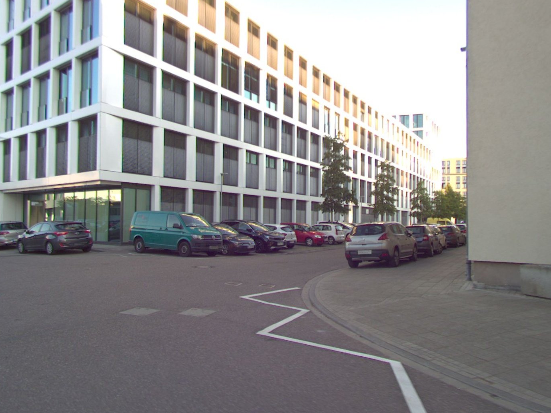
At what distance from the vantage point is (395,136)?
64759 millimetres

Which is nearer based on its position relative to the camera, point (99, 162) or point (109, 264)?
point (109, 264)

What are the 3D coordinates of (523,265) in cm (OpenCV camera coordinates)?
(539, 125, 853)

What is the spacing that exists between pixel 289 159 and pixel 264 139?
13.4 feet

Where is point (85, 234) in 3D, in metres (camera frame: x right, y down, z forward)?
(-8.56, 1.25, 18.11)

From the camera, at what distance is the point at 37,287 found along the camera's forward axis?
876 centimetres

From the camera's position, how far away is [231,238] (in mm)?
19187

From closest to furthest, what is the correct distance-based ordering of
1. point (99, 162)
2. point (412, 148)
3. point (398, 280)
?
1. point (398, 280)
2. point (99, 162)
3. point (412, 148)

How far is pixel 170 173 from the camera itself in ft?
81.5

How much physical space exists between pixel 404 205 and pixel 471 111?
2456 inches

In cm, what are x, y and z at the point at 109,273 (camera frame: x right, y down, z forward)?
(-460, 181, 1113)

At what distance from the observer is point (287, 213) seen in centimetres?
3633

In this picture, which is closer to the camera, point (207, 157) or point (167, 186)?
point (167, 186)

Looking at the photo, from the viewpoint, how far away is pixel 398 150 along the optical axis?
6692 centimetres

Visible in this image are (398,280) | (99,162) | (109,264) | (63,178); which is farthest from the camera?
(63,178)

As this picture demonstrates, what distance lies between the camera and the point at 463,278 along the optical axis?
993 centimetres

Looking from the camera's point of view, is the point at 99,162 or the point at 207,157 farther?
the point at 207,157

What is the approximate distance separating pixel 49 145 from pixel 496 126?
24.0m

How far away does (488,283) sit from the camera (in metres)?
8.52

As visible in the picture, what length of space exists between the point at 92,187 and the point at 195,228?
10294 mm

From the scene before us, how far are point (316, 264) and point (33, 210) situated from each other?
782 inches

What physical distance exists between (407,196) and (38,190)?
5992 cm

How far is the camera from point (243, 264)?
13655 millimetres
